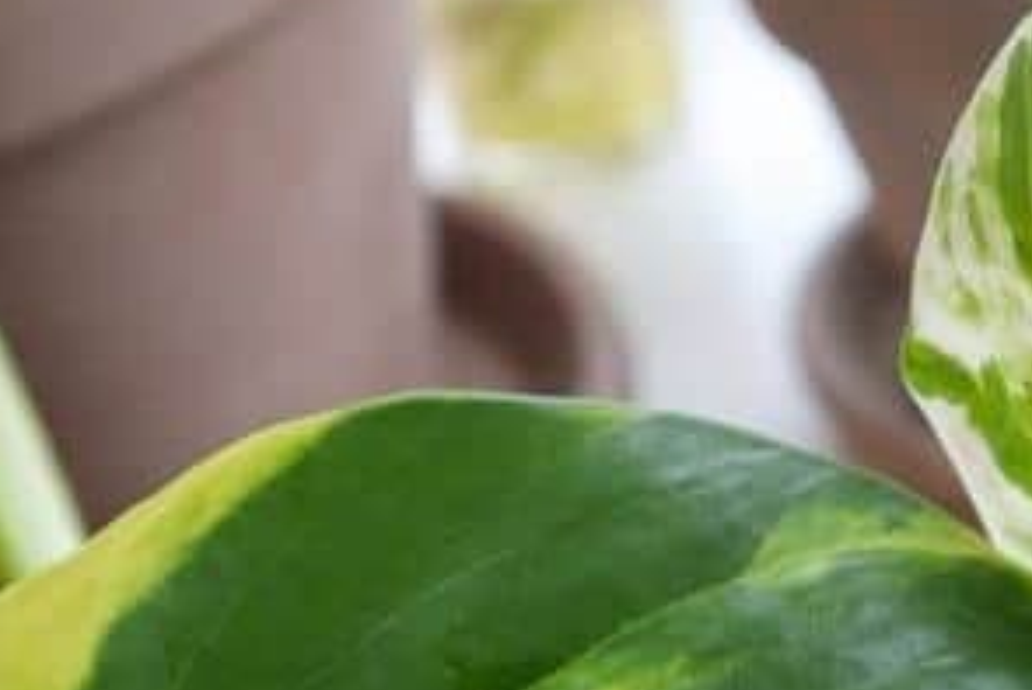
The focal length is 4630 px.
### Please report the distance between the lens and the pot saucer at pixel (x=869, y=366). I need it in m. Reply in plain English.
The pot saucer at pixel (x=869, y=366) has a depth from the camera of 0.764 m.

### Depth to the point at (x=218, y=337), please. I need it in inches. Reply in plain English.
The z-distance from the camera to the point at (x=218, y=337) is 27.8 in.

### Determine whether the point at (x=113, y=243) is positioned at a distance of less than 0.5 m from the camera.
nope

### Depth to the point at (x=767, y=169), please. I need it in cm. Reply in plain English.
The camera is separated from the point at (x=767, y=169) by 88.8 cm.

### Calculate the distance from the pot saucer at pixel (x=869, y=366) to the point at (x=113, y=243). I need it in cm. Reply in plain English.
Between the pot saucer at pixel (x=869, y=366) and the point at (x=113, y=243), the distance is 13.7 cm.

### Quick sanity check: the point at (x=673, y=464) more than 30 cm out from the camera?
yep

